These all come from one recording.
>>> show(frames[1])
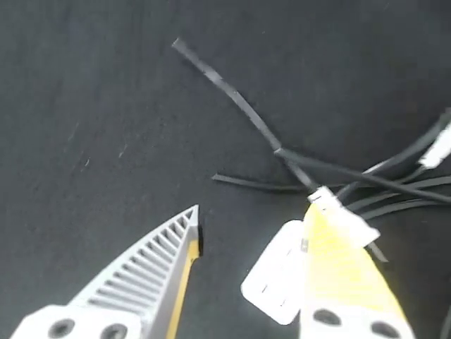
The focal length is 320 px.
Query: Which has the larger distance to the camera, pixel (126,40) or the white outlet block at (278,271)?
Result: pixel (126,40)
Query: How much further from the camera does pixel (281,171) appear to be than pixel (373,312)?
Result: ~4.8 inches
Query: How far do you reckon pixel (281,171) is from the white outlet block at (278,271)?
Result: ~2.3 inches
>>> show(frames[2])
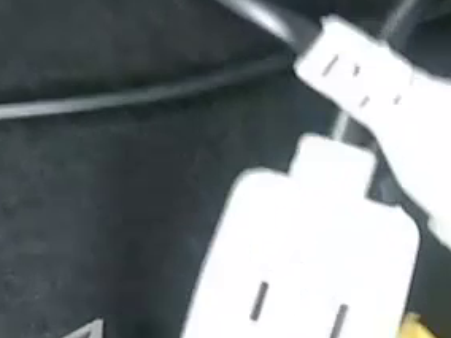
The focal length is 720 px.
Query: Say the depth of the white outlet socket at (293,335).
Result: ~4.0 inches
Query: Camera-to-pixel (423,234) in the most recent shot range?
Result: ~4.9 inches
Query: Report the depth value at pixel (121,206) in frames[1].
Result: ~7.9 inches
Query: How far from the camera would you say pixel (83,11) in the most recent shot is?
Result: ~4.7 inches
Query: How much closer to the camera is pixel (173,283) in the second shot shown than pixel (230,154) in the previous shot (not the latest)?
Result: 3.0 inches
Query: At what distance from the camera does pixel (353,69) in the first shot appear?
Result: ~8.0 inches
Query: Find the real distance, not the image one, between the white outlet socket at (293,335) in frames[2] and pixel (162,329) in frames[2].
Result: ~1.2 inches
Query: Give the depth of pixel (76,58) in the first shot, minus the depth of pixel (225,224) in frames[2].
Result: 4.3 inches
